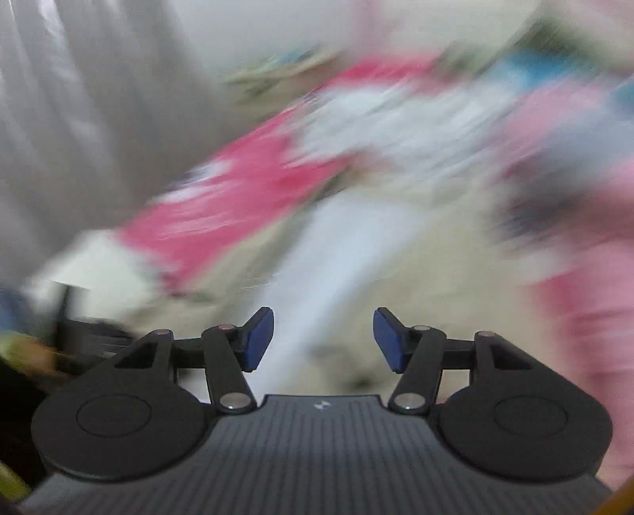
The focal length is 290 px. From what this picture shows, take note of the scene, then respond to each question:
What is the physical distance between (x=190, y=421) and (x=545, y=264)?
0.499 meters

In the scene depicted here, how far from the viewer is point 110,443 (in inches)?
1.54

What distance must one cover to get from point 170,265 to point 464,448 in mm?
621

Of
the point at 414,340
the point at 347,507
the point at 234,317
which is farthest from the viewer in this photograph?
the point at 234,317

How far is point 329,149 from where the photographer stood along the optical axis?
2.081 feet

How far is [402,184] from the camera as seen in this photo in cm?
55.2

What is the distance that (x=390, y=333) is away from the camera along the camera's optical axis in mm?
105

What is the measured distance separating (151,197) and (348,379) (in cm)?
148.1

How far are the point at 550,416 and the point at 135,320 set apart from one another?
534 millimetres

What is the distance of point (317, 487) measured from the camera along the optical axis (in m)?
0.038

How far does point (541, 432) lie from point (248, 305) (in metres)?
0.440

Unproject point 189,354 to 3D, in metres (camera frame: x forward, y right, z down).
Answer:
(0.082, -0.041, 0.029)

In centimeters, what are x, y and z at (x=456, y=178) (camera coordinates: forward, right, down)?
(54.0, 27.2, -16.6)

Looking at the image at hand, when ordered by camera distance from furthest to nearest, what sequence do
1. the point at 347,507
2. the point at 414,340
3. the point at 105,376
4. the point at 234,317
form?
the point at 234,317, the point at 414,340, the point at 105,376, the point at 347,507

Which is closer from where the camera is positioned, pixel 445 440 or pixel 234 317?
pixel 445 440

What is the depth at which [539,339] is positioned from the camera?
0.301 meters

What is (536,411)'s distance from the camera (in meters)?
0.048

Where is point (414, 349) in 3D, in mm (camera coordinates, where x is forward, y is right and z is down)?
(92, 31, 29)

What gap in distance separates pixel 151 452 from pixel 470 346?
0.304 ft

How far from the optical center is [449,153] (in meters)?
0.544

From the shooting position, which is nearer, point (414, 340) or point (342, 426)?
point (342, 426)

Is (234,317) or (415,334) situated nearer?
(415,334)

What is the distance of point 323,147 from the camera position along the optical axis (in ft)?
2.108
